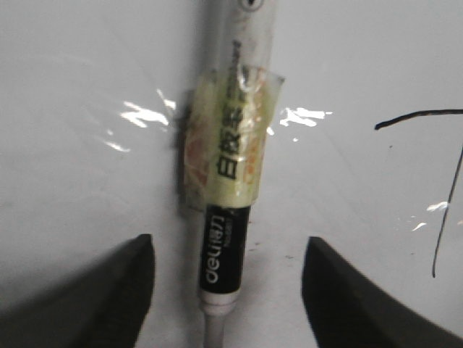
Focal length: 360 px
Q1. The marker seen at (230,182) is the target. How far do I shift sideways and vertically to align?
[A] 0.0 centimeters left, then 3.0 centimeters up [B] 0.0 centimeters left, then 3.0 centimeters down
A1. [A] 0.0 centimeters left, then 3.0 centimeters up

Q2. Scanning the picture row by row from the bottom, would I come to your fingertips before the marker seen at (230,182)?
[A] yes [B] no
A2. [A] yes

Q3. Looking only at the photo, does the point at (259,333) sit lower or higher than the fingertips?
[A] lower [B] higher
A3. [A] lower

